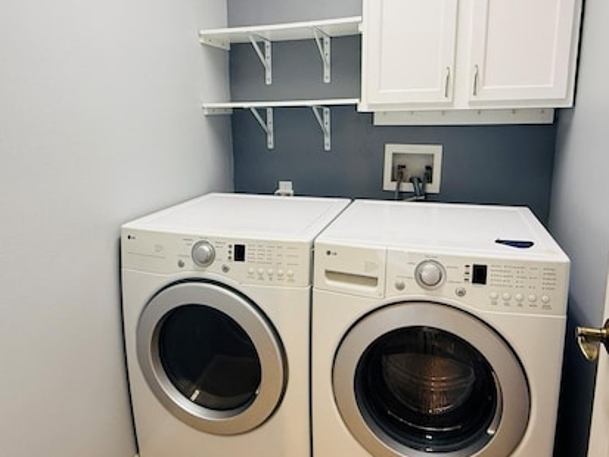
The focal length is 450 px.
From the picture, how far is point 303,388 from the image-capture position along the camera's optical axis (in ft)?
4.74

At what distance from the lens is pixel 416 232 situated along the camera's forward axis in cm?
143

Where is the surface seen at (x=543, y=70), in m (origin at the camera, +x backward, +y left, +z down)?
(-1.52, -0.80, -0.54)

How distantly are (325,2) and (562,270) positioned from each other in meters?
1.49

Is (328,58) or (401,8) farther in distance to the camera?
(328,58)

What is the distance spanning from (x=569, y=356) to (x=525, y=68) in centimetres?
99

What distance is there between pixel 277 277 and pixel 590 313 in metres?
0.93

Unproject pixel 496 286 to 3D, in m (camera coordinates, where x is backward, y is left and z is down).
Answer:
(-1.21, -0.50, 0.15)

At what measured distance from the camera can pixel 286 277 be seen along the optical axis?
1.37 metres

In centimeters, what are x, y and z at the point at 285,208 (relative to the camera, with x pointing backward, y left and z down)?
(-179, 8, -8)

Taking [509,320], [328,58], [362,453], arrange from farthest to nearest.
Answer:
[328,58]
[362,453]
[509,320]

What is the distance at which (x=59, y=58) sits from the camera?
1253mm

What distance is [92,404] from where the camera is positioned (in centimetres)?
151

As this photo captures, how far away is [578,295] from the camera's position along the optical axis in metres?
1.49

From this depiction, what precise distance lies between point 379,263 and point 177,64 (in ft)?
3.85

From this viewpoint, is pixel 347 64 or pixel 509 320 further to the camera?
pixel 347 64

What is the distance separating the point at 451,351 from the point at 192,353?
88 centimetres

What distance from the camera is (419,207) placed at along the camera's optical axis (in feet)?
5.80

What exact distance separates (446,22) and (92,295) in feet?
4.95

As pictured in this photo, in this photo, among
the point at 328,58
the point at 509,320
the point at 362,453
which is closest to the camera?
the point at 509,320

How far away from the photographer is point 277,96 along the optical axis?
2160mm

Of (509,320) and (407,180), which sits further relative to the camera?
(407,180)

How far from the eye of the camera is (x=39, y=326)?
127cm
